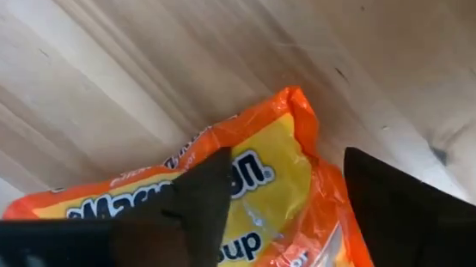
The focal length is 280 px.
From the wrist cam's viewpoint, getting the tool on the orange Maruchan packet means going down.
